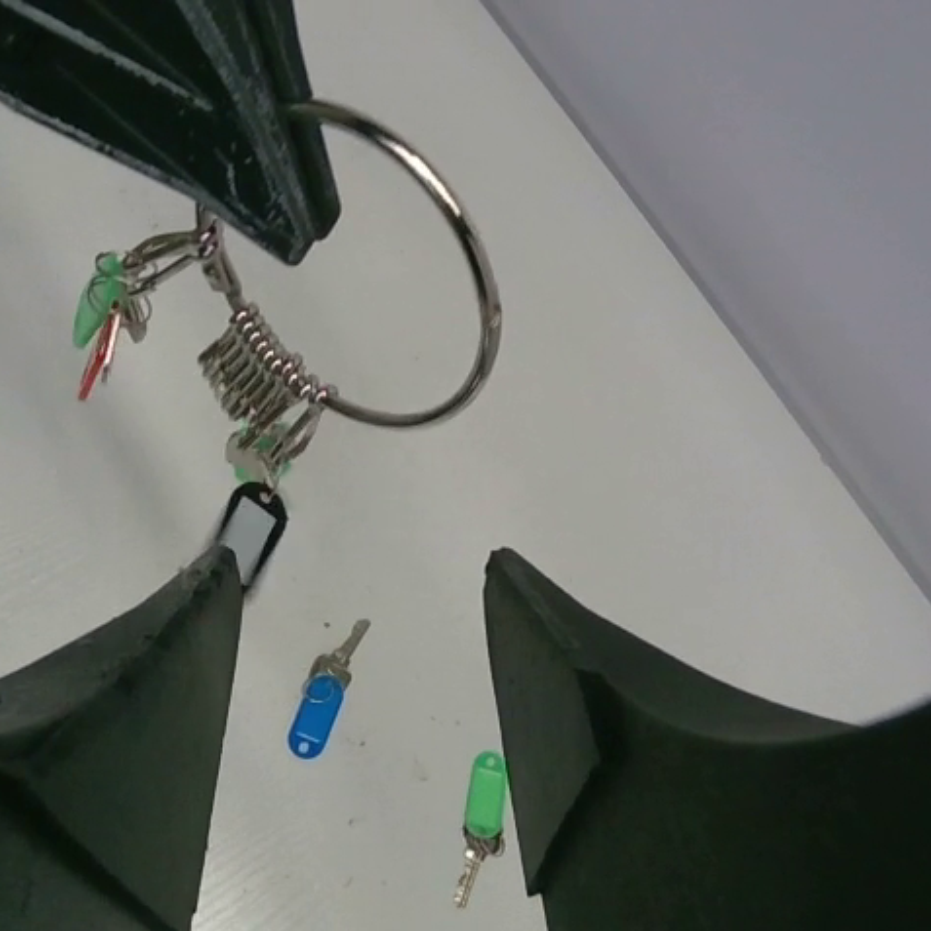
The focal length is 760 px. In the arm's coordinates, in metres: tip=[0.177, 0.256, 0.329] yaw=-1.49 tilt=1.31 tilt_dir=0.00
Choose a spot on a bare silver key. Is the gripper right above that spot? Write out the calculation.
Bare silver key: at (336, 662)
Spot straight below the gripper: (198, 722)
Gap right in the picture ≈ 0.078 m
Gap up in the picture ≈ 0.038 m
Picture right, in the arm's axes = (cos(yaw), sin(yaw)) = (cos(-1.49), sin(-1.49)) = (0.081, -0.997)
Picture up, in the arm's axes = (-sin(yaw), cos(yaw)) = (0.997, 0.081)
Move = gap right · picture right + gap up · picture up = 0.078 · (0.081, -0.997) + 0.038 · (0.997, 0.081) = (0.044, -0.075) m
New position = tip + move = (0.177, 0.256) + (0.044, -0.075) = (0.221, 0.181) m
Length of the move = √(0.044² + (-0.075)²) = 0.087 m
Lined up (within 0.02 m)? 0.087 ≥ 0.02, so no
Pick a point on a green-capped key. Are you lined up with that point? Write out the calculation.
Green-capped key: at (488, 779)
Spot straight below the gripper: (198, 722)
Gap right in the picture ≈ 0.175 m
Gap up in the picture ≈ -0.027 m
Picture right, in the arm's axes = (cos(yaw), sin(yaw)) = (cos(-1.49), sin(-1.49)) = (0.081, -0.997)
Picture up, in the arm's axes = (-sin(yaw), cos(yaw)) = (0.997, 0.081)
Move = gap right · picture right + gap up · picture up = 0.175 · (0.081, -0.997) + (-0.027) · (0.997, 0.081) = (-0.013, -0.177) m
New position = tip + move = (0.177, 0.256) + (-0.013, -0.177) = (0.164, 0.079) m
Length of the move = √((-0.013)² + (-0.177)²) = 0.177 m
Lined up (within 0.02 m)? 0.177 ≥ 0.02, so no
